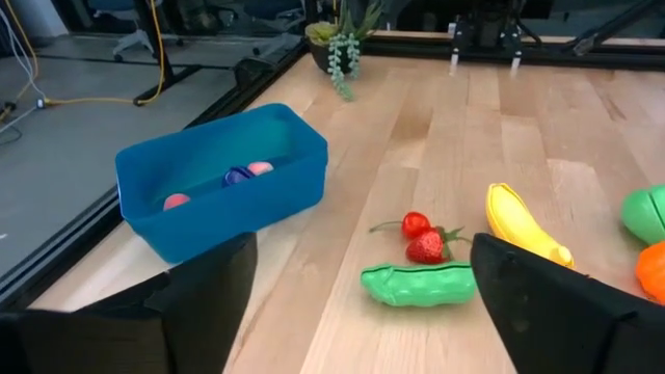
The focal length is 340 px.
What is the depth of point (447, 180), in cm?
37.1
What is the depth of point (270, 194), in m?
0.310
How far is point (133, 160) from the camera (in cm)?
34.2
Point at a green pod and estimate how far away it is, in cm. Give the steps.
Position in the image: (402, 286)
Endpoints: (417, 266), (418, 305)
Size in the image = √((418 − 417)² + (305 − 266)²) = 39 px
Real size ≈ 2.8 cm
Distance = focal length × real size / size in the image = 340 × 2.8 / 39 = 24.4 cm
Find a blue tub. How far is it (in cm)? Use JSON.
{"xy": [181, 161], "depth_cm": 37.5}
